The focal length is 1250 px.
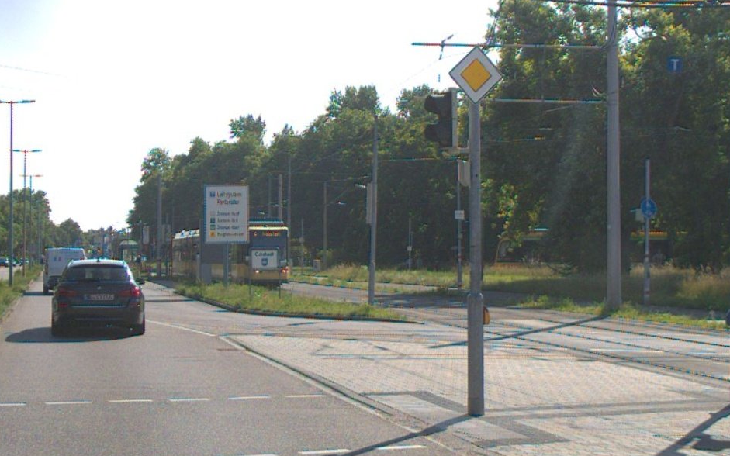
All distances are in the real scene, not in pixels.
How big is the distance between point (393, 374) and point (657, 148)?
141 feet

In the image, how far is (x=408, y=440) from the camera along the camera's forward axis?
34.8 feet

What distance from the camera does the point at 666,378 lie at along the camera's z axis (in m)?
17.1

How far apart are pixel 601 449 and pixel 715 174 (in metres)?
56.2

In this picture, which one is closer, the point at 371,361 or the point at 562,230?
the point at 371,361

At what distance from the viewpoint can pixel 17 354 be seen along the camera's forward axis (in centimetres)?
1936

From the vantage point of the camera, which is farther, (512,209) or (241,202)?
(512,209)

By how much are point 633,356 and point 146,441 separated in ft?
42.8

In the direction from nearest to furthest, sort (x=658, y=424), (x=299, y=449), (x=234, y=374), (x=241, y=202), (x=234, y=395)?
(x=299, y=449), (x=658, y=424), (x=234, y=395), (x=234, y=374), (x=241, y=202)

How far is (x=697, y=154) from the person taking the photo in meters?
55.7

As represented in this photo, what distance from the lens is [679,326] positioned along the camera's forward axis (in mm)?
29646

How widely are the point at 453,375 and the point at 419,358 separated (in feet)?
9.05

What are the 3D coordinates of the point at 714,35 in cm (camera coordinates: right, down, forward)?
(1834, -969, 6849)

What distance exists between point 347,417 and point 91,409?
8.16ft

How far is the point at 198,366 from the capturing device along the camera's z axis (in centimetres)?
1764

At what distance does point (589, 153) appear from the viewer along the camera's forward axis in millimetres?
55358

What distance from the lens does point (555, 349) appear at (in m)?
22.6

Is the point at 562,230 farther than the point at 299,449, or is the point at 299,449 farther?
the point at 562,230

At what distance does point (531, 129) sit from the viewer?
62359 mm

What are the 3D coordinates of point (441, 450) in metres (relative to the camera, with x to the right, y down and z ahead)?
(0.60, 1.68, 10.00)

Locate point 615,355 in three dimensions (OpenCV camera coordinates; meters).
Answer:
(4.20, 2.06, 21.64)

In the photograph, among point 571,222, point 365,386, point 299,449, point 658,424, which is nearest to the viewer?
point 299,449

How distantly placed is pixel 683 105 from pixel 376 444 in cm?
4881
